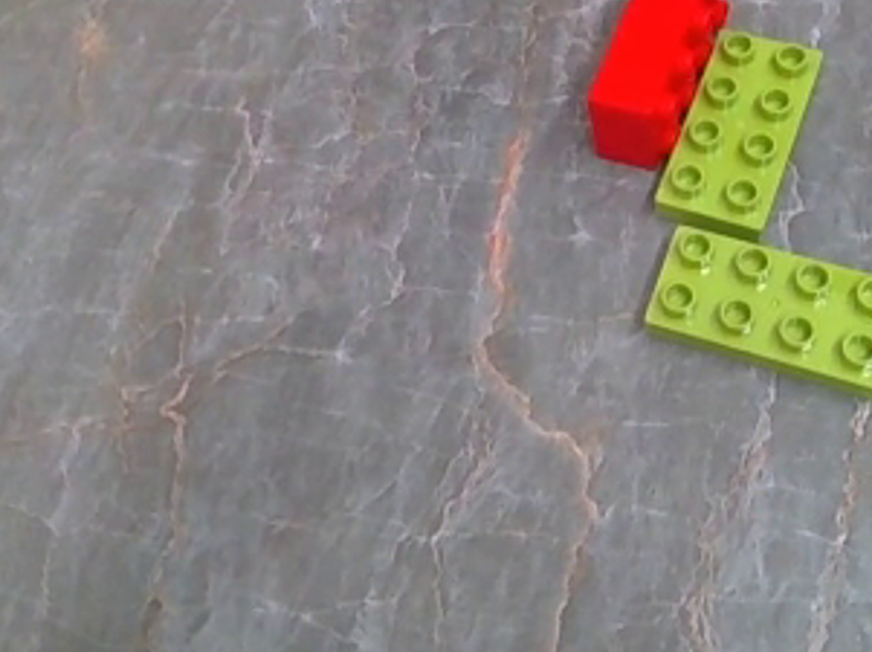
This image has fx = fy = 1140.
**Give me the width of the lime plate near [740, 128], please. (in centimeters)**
3.0 centimeters

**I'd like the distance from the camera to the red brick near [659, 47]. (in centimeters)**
32.7 centimeters

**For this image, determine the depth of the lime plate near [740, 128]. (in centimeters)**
33.3 centimeters

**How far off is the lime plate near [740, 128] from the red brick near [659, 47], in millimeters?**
34 millimeters

